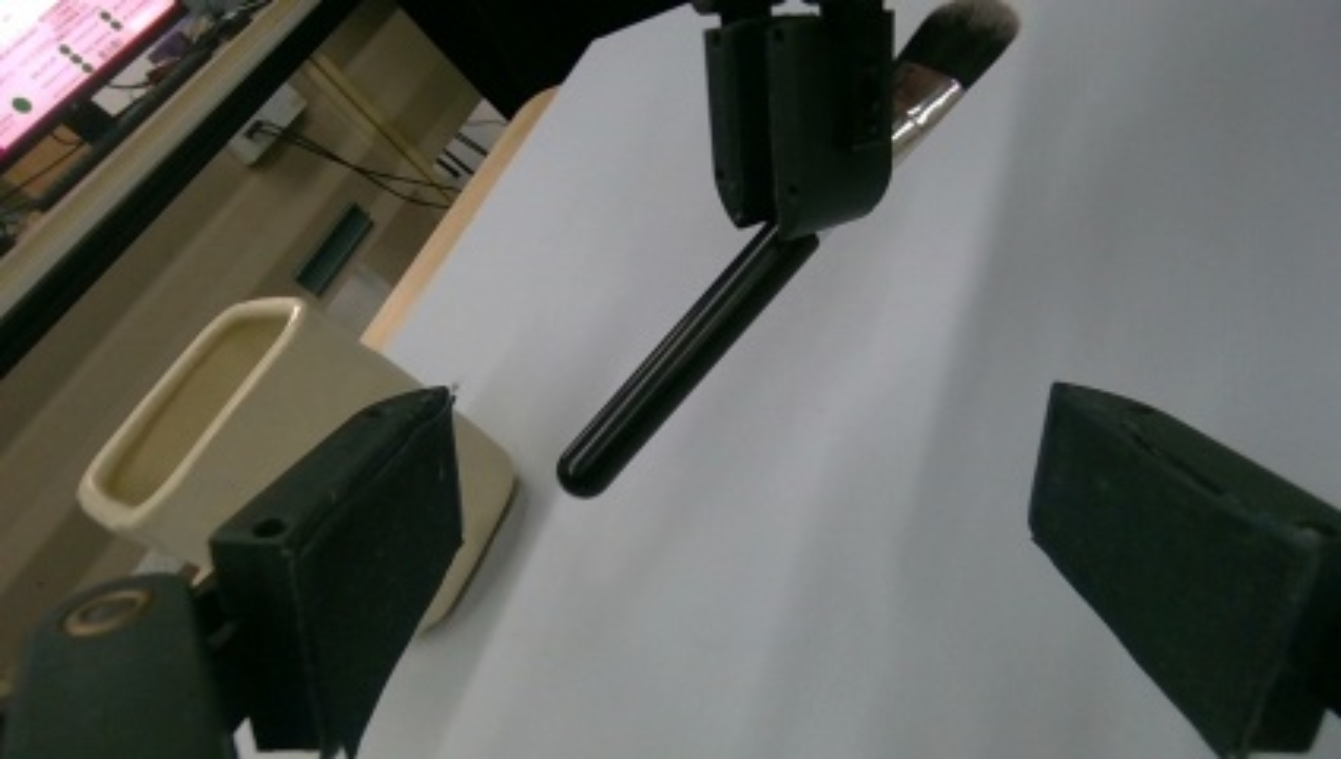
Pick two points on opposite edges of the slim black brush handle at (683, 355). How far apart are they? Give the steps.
Actual size: about 1.0 cm
Edge pixels: (666, 340), (704, 374)
Apparent size = sqrt((704 - 666)^2 + (374 - 340)^2) = 51 px
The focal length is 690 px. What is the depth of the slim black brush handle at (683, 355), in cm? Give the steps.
Distance from the camera = focal length * actual size / apparent size = 690 * 1.0 / 51 = 13.5 cm
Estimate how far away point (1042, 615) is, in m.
0.151
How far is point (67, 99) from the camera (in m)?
1.340
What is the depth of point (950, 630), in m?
0.159
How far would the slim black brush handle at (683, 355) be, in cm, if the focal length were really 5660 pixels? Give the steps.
Distance from the camera = focal length * actual size / apparent size = 5660 * 1.0 / 51 = 111.0 cm
